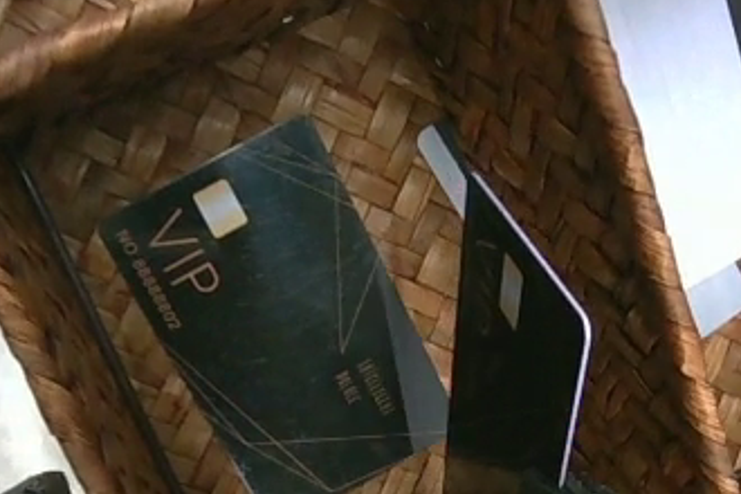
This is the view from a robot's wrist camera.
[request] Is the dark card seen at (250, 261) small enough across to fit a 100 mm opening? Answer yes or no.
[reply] Yes.
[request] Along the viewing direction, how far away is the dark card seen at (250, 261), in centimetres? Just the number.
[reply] 20.3
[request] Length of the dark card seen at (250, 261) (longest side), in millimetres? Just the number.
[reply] 84
